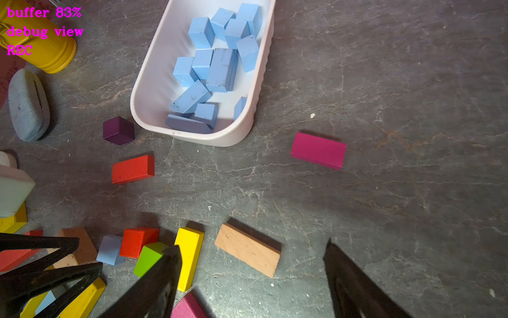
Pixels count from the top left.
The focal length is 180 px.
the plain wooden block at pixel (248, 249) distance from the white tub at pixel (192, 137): 13.3 cm.
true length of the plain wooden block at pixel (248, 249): 7.4 cm.
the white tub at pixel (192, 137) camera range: 19.7 cm.
